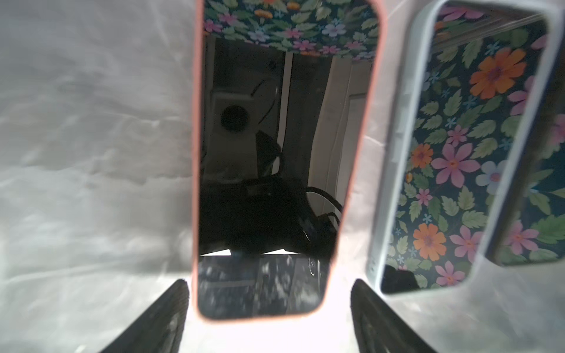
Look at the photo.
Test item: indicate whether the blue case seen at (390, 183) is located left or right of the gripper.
I'd say right.
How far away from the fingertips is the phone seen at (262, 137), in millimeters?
About 69 mm straight-line.
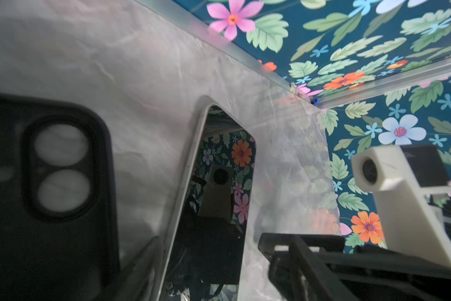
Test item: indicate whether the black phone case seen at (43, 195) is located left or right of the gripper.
I'd say left.
